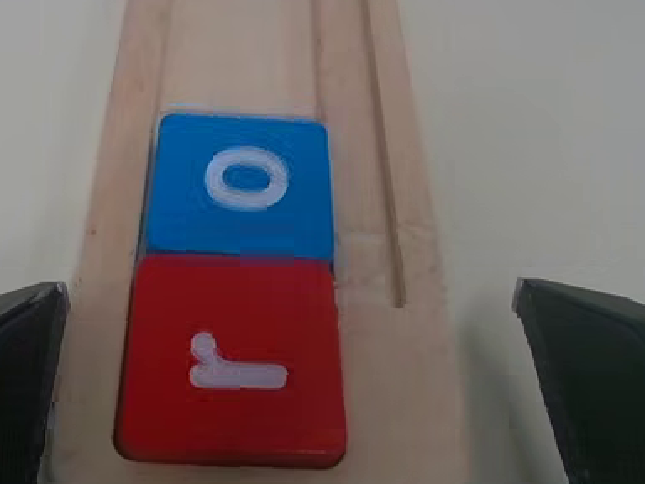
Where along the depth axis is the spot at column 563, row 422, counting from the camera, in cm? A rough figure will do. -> around 10 centimetres
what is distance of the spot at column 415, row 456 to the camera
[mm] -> around 101 millimetres
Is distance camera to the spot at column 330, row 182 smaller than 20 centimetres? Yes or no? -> yes
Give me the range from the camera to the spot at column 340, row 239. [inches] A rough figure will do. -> around 5 inches
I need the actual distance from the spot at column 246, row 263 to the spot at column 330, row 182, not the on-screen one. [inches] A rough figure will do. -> around 1 inch
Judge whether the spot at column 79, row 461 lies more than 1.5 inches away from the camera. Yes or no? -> yes
